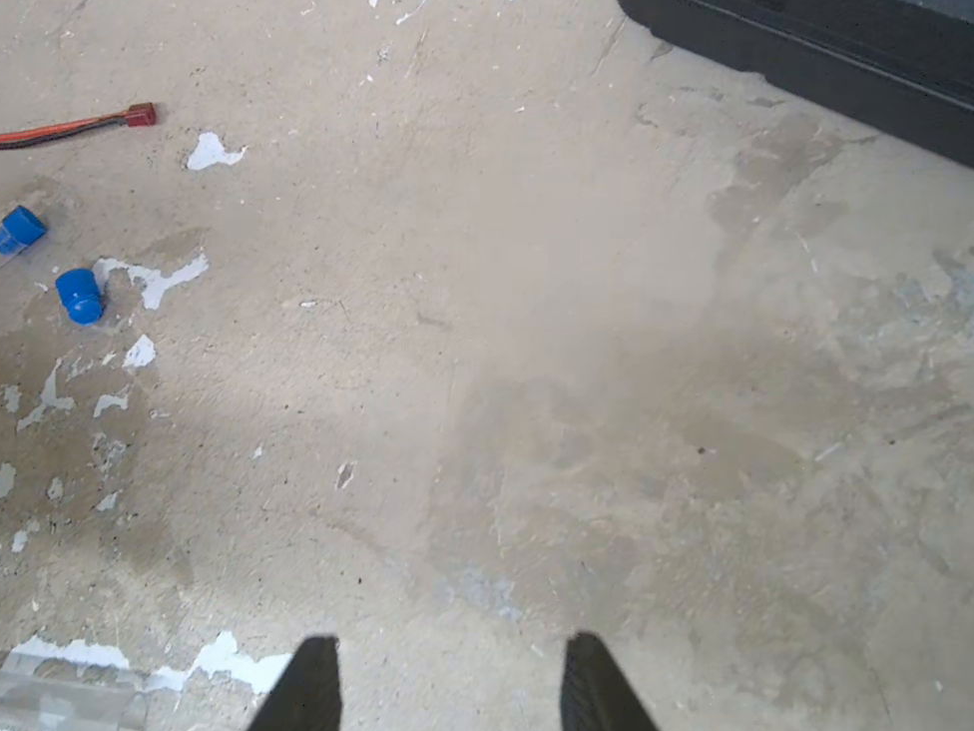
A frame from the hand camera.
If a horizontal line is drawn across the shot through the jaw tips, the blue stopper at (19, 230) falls above it.
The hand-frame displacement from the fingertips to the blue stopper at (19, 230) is 206mm to the left, 31mm down and 236mm forward.
